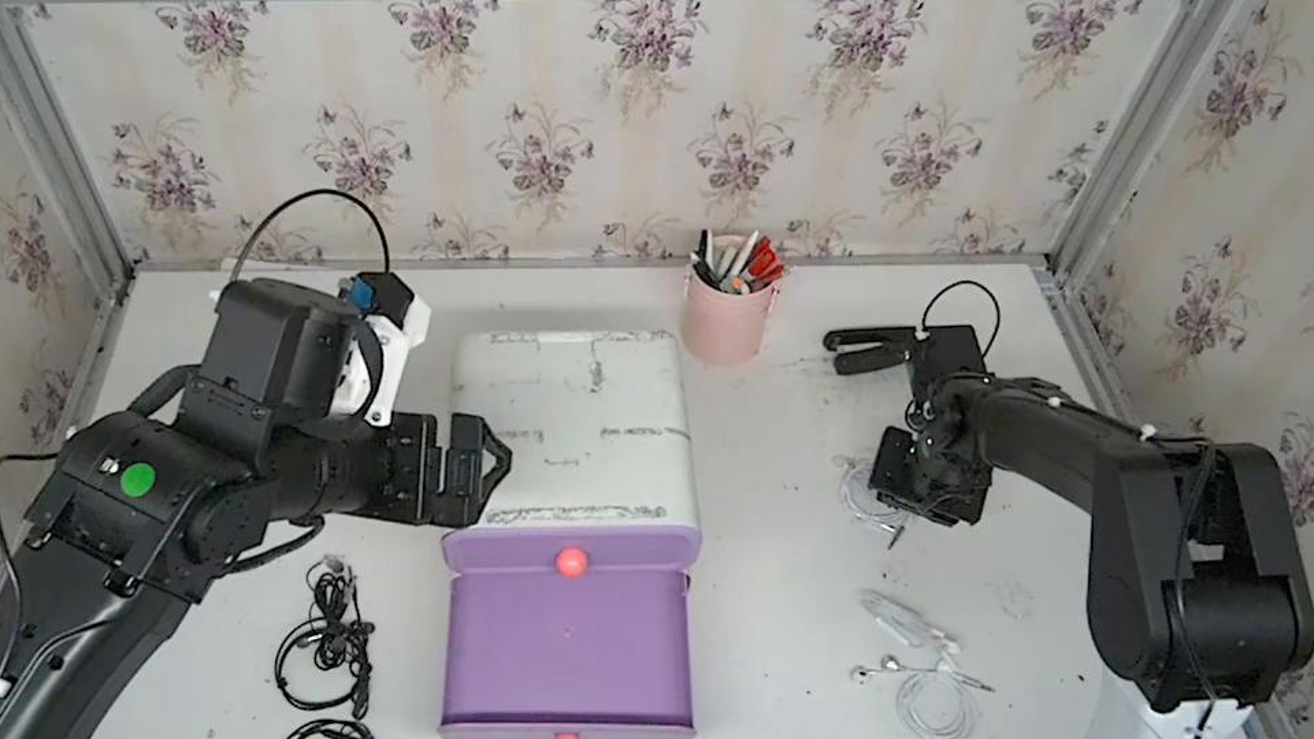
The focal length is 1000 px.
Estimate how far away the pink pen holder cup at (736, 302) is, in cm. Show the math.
Physical size ≈ 14.5 cm
Endpoints: (736, 237), (736, 367)
Apparent size = 367 − 237 = 130 px
Distance from the camera = focal length × physical size ÷ apparent size = 1000 × 14.5 ÷ 130 = 111.5 cm
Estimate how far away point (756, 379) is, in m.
1.13
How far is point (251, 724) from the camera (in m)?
0.87
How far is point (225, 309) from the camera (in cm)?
48.5
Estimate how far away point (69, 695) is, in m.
0.41
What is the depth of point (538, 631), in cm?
85.0
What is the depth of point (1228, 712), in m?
0.55
